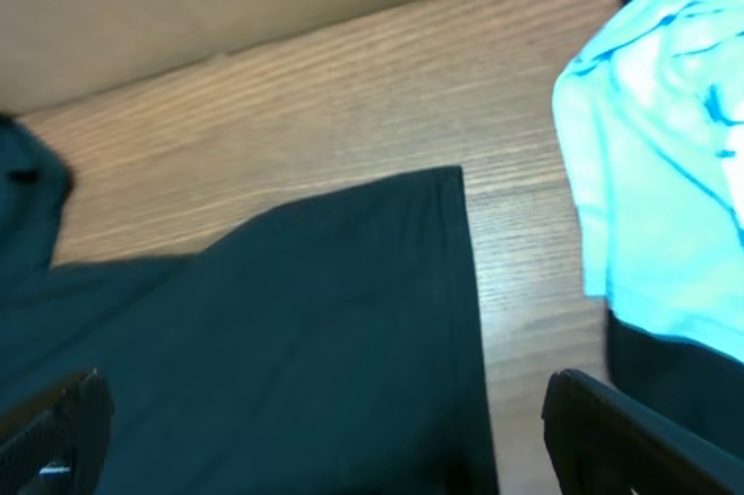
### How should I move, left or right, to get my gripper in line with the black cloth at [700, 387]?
right

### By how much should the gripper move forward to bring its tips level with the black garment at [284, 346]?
9 in

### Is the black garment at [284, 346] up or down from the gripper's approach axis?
down

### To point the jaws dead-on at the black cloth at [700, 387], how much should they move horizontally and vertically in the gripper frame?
right 8 in and down 5 in

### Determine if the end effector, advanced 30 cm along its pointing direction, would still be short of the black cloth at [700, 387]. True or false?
false

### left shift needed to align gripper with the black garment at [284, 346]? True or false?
true

